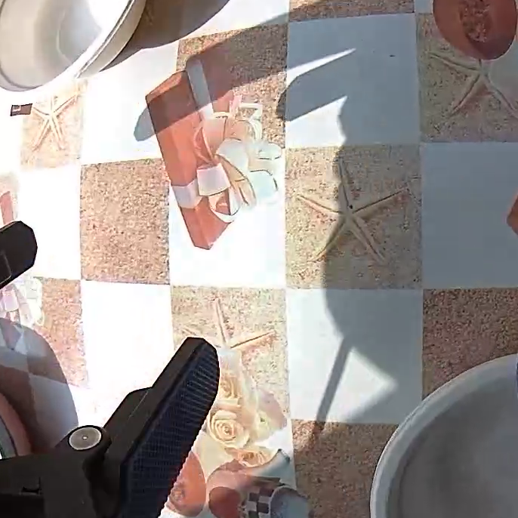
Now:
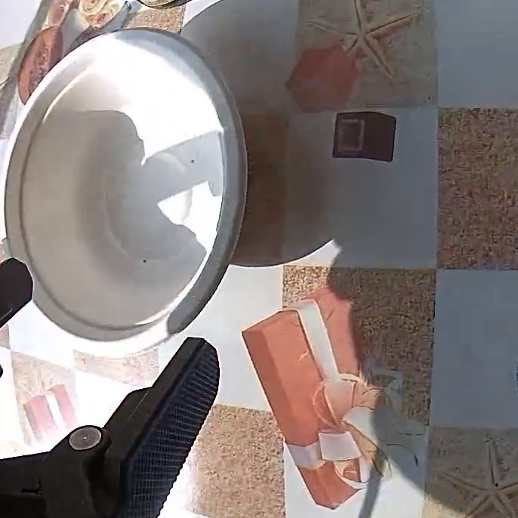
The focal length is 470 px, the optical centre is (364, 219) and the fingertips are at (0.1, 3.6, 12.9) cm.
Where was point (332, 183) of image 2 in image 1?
out of view
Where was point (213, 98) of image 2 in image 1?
out of view
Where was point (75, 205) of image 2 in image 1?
[36, 36]
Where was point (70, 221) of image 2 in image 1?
[31, 43]
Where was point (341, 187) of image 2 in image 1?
out of view
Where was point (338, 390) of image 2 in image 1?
[213, 126]
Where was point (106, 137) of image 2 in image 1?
out of view
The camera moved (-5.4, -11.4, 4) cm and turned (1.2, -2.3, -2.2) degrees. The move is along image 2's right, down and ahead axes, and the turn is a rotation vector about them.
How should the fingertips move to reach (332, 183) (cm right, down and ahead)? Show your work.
In image 1: out of view, so can't triangulate
Depth ≈ 18.9 cm
Right of the camera = (x − centre x) × depth ÷ focal length = (332 − 364) × 18.9 ÷ 470 = -1.3 cm
Down from the camera = (y − centre y) × depth ÷ focal length = (183 − 219) × 18.9 ÷ 470 = -1.4 cm
From the fingertips = (right, down, depth) − fingertips = (-1.3, -1.4, 18.9) − (0.1, 3.6, 12.9) = (-1.4, -5.0, 6.0) cm
Between the fingers? no
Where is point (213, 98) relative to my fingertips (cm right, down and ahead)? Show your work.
In image 1: out of view, so can't triangulate
Depth ≈ 15.3 cm
Right of the camera ≈ -5.2 cm
Down from the camera ≈ -4.2 cm
From the fingertips = (right, down, depth) − fingertips = (-5.2, -4.2, 15.3) − (0.1, 3.6, 12.9) = (-5.3, -7.8, 2.4) cm
Between the fingers? no
